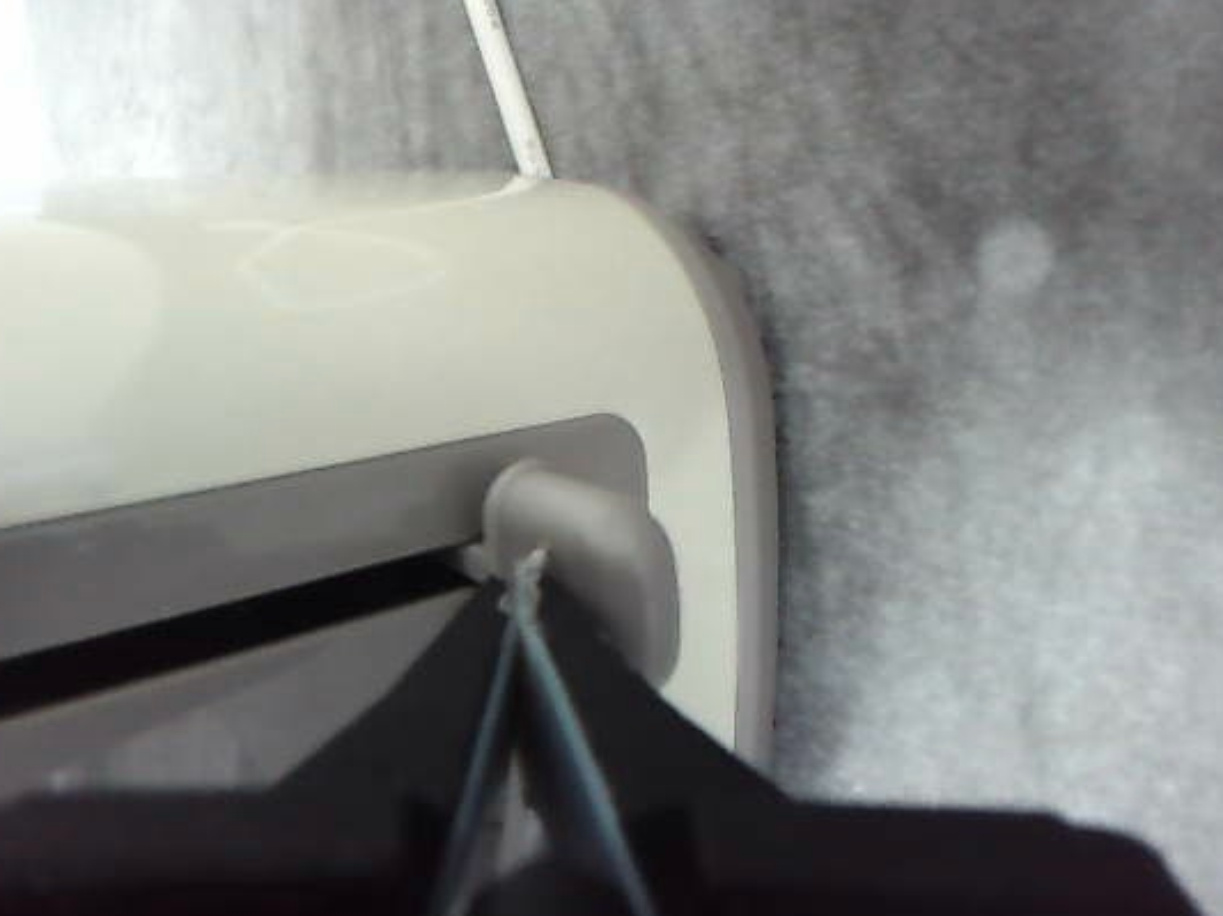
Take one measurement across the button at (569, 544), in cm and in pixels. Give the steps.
Actual span: about 3.1 cm
Edges: (487, 495), (678, 610)
Span in the image = sqrt((678 - 487)^2 + (610 - 495)^2) = 223 px
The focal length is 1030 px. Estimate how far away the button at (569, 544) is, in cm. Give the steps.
Distance from the camera = focal length * actual span / span in the image = 1030 * 3.1 / 223 = 14.3 cm
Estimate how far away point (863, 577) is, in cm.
17.2
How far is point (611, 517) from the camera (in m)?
0.132
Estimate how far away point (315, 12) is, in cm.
29.3
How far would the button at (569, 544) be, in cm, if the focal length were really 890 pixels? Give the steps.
Distance from the camera = focal length * actual span / span in the image = 890 * 3.1 / 223 = 12.4 cm
